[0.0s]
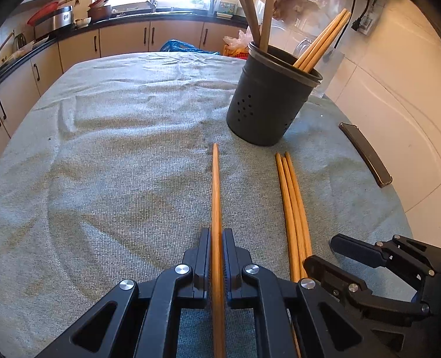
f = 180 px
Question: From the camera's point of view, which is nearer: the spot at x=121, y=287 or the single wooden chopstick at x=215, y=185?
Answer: the spot at x=121, y=287

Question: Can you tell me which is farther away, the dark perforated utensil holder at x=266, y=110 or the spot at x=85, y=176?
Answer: the dark perforated utensil holder at x=266, y=110

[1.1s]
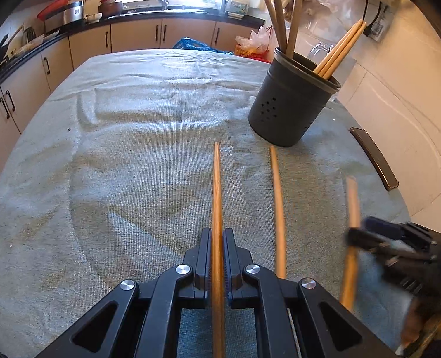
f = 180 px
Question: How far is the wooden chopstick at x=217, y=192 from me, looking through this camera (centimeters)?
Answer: 14.9 cm

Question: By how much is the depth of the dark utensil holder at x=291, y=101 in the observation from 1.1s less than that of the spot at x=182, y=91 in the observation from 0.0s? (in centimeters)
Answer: 7.9 cm

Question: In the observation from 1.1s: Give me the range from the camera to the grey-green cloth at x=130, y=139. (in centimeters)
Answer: 16.4 cm

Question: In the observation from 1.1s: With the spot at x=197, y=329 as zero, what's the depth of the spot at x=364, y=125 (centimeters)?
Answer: 36.5 cm

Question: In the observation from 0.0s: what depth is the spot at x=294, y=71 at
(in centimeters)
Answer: 12.5 cm

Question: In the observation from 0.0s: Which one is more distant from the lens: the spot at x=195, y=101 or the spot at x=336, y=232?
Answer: the spot at x=195, y=101

